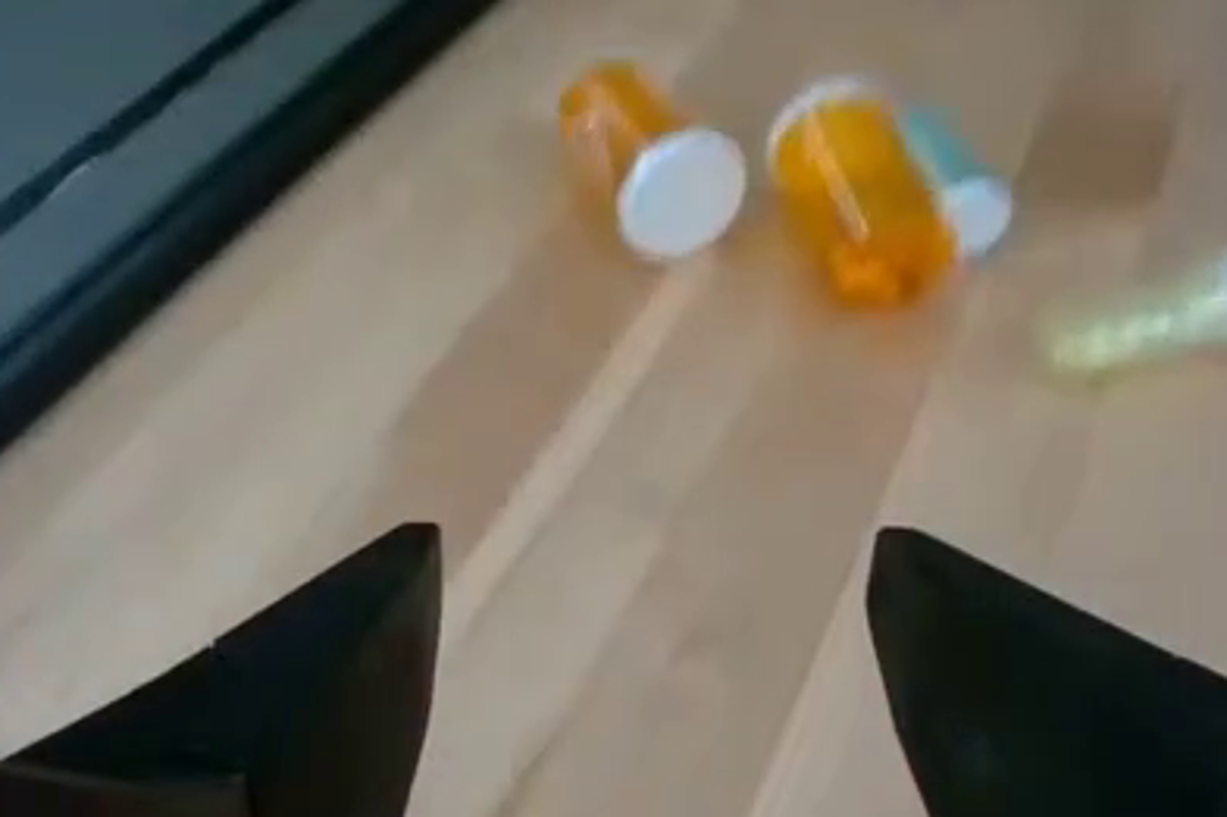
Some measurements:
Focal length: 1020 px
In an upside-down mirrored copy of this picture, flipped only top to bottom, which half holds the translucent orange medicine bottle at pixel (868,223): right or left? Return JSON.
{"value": "right"}

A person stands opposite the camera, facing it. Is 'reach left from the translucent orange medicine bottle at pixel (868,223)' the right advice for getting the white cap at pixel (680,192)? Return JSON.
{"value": "no"}

